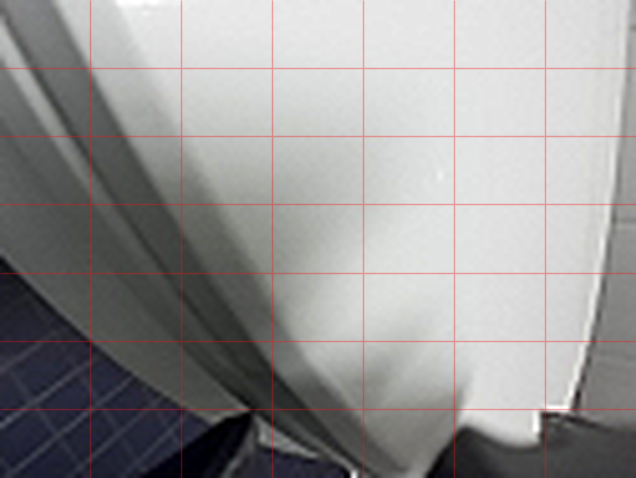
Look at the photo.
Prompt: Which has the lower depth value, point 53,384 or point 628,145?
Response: Point 628,145

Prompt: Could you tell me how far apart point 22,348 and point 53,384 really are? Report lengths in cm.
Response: Approx. 5.3 cm

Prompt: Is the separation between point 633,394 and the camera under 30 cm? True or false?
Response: False

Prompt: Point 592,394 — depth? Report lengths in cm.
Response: Approx. 51.3 cm

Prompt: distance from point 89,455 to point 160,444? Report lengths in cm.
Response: Approx. 9.4 cm

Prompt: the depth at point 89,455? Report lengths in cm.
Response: Approx. 51.7 cm

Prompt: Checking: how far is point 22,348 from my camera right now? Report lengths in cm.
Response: Approx. 46.3 cm

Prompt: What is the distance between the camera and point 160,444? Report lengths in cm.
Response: Approx. 58.7 cm

